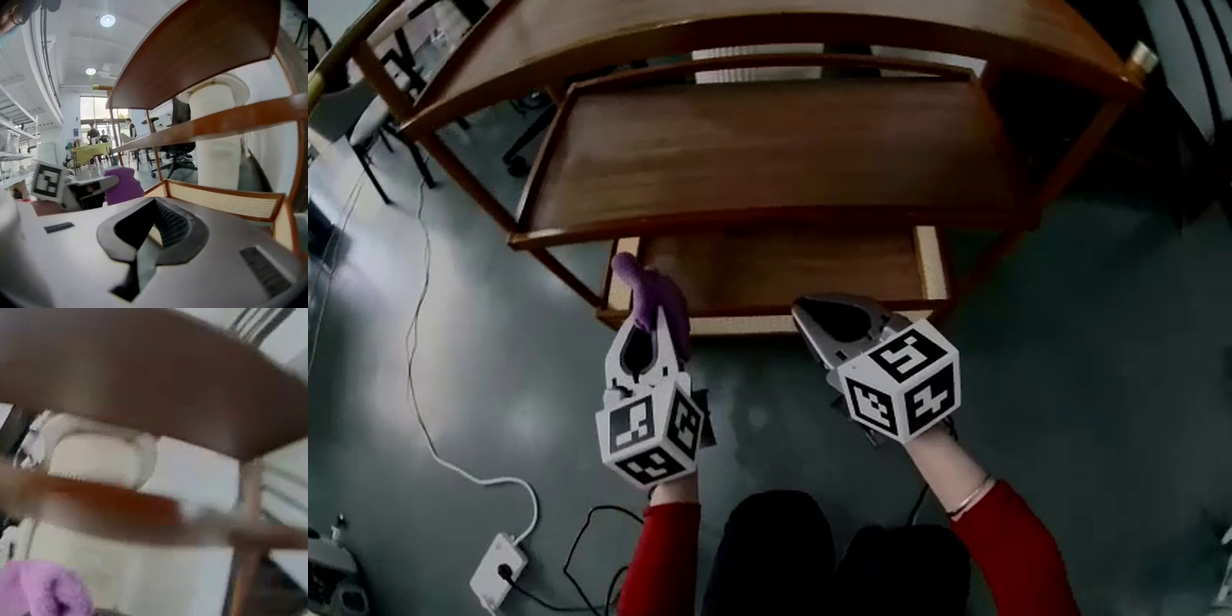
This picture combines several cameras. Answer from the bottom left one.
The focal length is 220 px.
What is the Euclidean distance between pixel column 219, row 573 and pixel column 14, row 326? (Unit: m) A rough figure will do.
around 0.77 meters
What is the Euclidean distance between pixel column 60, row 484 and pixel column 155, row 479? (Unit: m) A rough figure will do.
around 1.02 meters
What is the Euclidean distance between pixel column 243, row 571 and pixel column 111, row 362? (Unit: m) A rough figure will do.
around 0.52 meters
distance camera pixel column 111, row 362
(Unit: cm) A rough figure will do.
around 32 centimeters
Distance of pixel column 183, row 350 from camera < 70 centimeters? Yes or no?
yes
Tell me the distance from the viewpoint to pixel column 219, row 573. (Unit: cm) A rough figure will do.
around 67 centimeters
